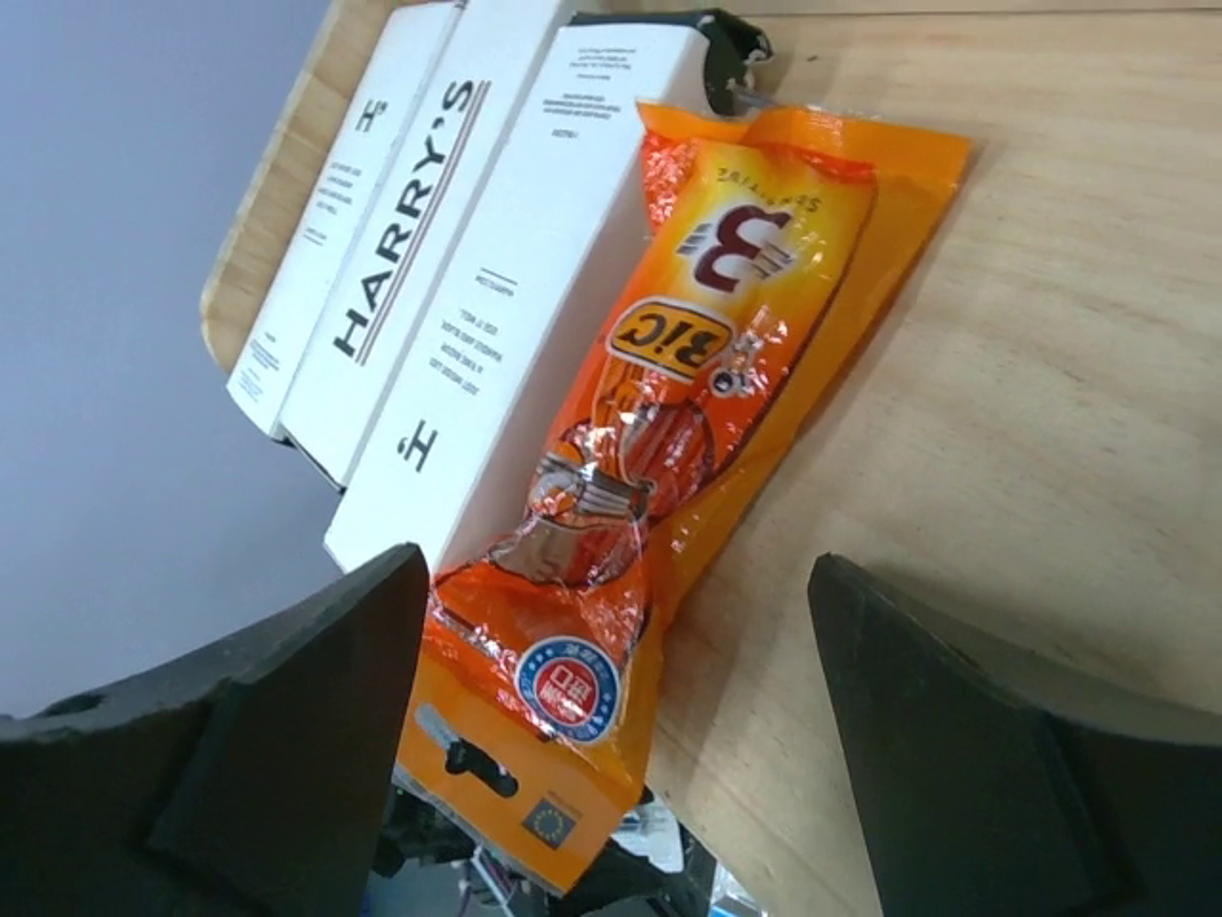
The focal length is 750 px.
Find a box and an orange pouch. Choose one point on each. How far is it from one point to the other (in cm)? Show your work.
Box: pixel (409, 48), depth ≈ 26.6 cm
Orange pouch: pixel (795, 214), depth ≈ 14.8 cm
Difference in the image plane ≈ 14.9 cm
Depth difference = 26.6 − 14.8 = 11.8 cm
Distance = √(difference in the image plane² + depth difference²) = √(14.9² + 11.8²) = 19.0 cm
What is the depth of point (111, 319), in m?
0.64
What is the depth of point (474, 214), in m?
0.21
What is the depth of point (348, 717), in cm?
10.6
